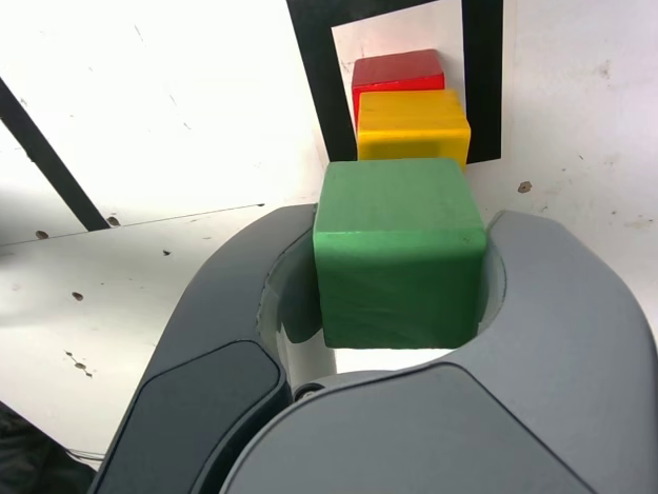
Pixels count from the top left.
From the lens, the green cube at 399,252 is about 93 millimetres away.
In this image, the depth of the spot at 241,224 is roughly 283 millimetres.
The front-to-back separation from the spot at 315,430 back to the spot at 92,154 is 199 millimetres.
The depth of the spot at 636,100 is 209 millimetres.
distance from the spot at 125,45 to the spot at 636,100 is roughly 265 millimetres
